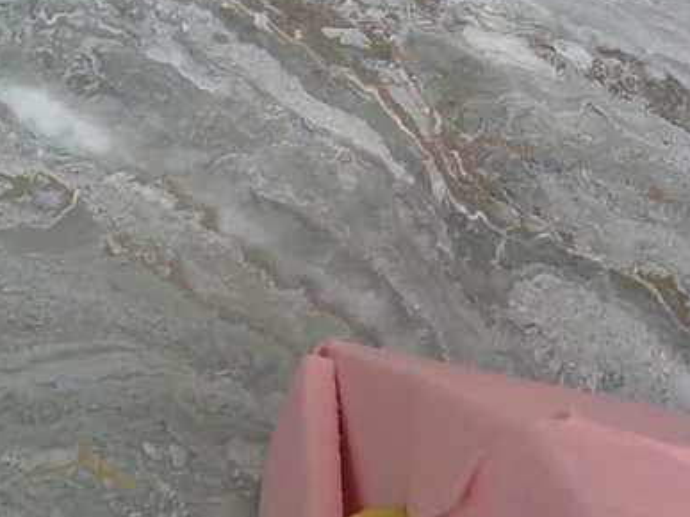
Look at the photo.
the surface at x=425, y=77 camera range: 24.0 centimeters
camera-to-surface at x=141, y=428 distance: 16.1 centimeters
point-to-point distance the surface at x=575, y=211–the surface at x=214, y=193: 11.8 centimeters
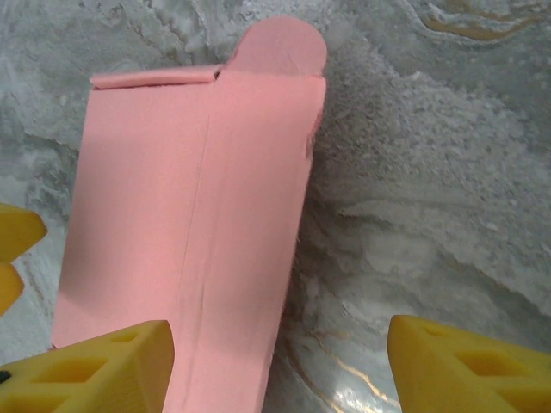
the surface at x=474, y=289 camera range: 10.5 centimeters
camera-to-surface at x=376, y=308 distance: 12.3 centimeters
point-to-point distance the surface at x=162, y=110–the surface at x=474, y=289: 13.1 centimeters
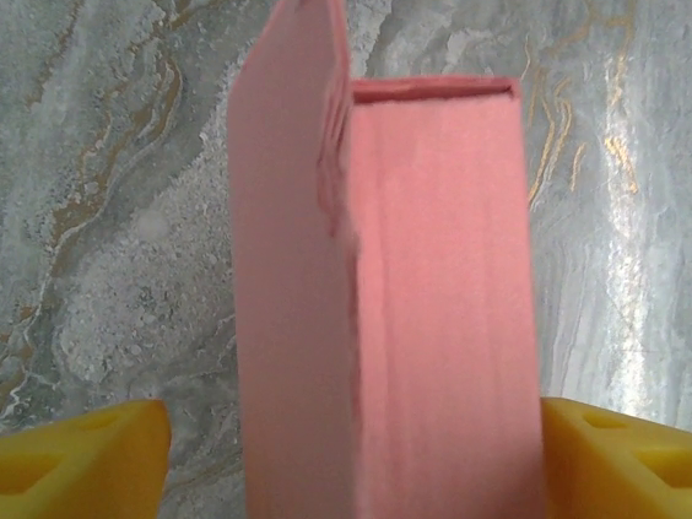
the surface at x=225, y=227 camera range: 18.2 centimeters
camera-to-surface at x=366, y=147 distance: 7.2 centimeters
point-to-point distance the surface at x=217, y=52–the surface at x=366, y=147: 13.8 centimeters
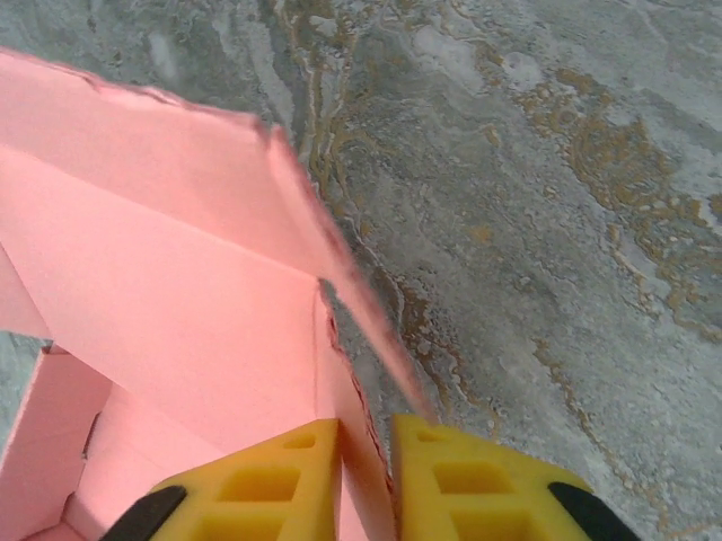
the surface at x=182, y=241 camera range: 10.1 centimeters
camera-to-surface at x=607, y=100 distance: 15.8 centimeters
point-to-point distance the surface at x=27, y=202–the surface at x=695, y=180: 21.1 centimeters
